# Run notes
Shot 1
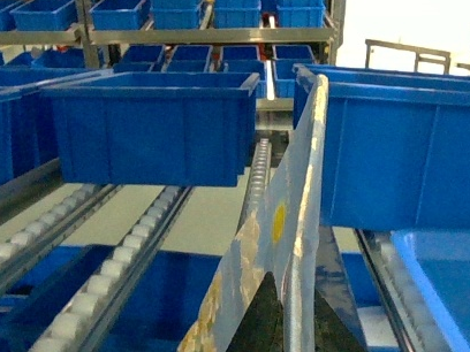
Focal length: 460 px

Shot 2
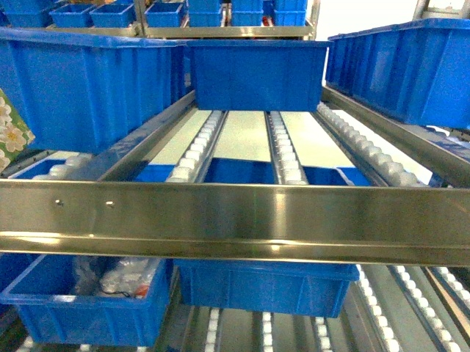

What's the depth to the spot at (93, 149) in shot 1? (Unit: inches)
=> 30.5 in
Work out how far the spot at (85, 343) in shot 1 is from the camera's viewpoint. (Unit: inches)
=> 16.0 in
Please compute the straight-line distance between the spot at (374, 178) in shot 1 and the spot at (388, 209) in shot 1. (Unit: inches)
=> 1.7 in
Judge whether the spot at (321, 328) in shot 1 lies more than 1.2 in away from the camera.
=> yes
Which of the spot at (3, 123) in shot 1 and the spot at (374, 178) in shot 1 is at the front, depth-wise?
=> the spot at (374, 178) in shot 1
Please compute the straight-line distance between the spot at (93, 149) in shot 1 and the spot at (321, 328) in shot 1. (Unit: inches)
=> 29.3 in
